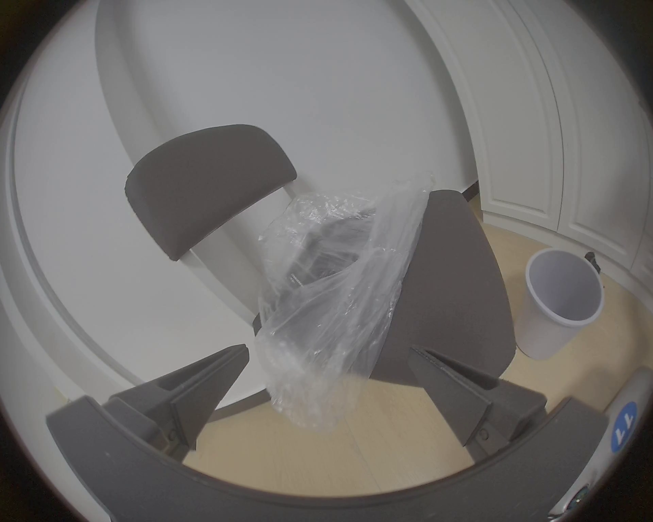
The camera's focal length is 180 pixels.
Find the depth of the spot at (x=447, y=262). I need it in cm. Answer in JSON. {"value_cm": 18.6}
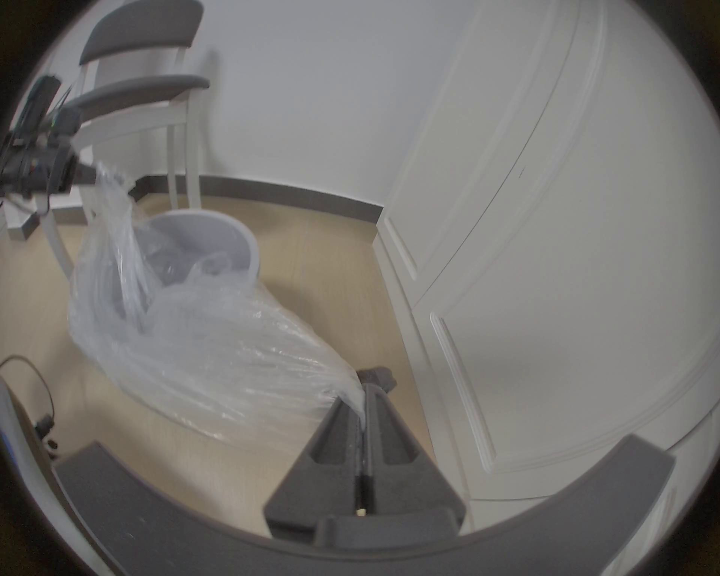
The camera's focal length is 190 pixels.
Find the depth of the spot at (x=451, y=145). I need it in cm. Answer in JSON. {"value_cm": 33.8}
